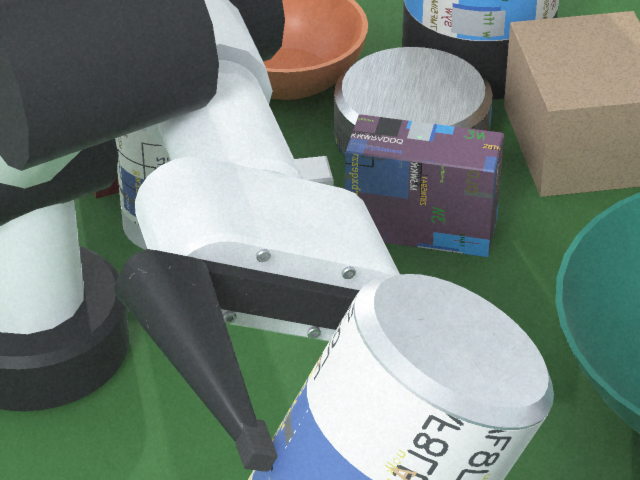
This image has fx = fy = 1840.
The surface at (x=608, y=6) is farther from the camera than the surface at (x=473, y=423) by 596 millimetres.
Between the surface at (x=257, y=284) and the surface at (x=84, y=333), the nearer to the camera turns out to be the surface at (x=257, y=284).
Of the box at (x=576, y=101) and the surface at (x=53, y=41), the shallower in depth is the surface at (x=53, y=41).
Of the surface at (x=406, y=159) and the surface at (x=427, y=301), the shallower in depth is the surface at (x=427, y=301).
